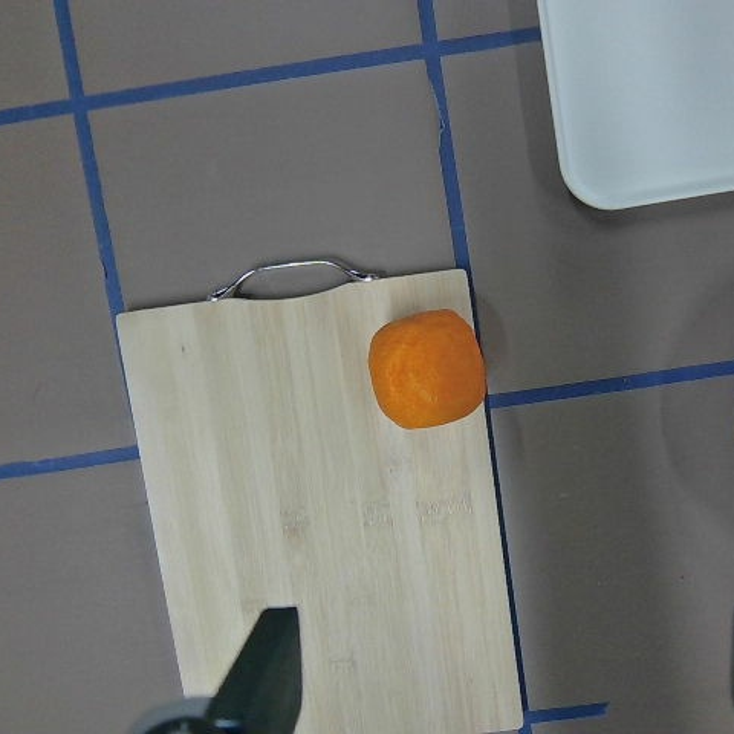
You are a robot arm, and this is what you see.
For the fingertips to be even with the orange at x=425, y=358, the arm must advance 25.5 cm.
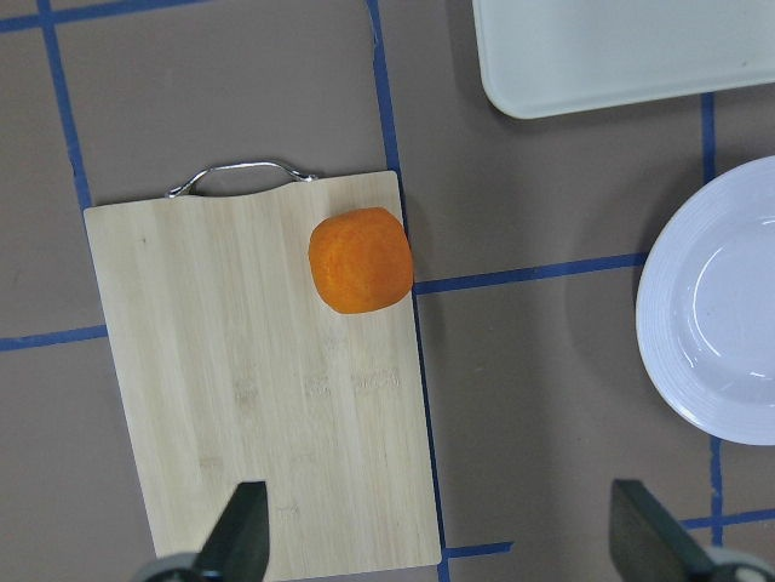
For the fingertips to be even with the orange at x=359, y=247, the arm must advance 20.7 cm.
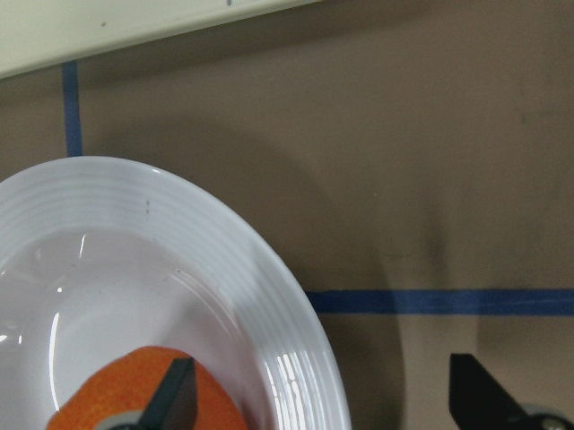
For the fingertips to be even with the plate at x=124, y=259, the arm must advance 2.7 cm.
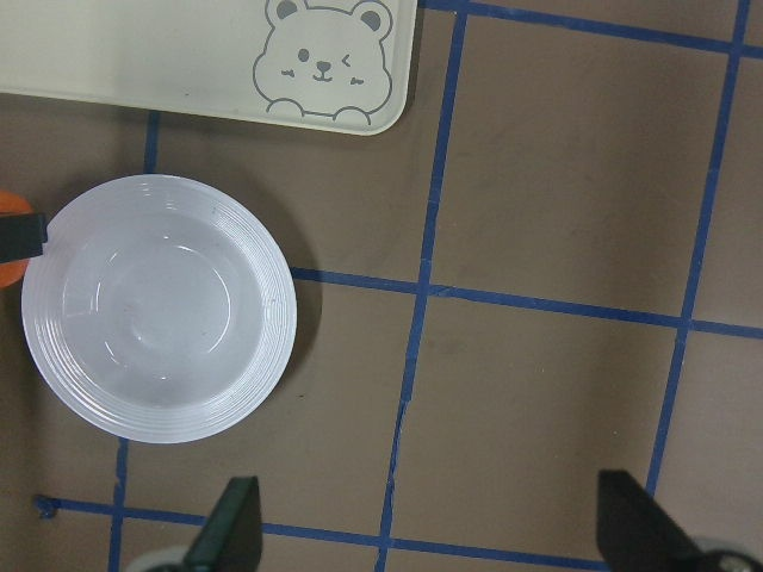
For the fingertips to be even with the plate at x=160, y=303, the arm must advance 31.9 cm.
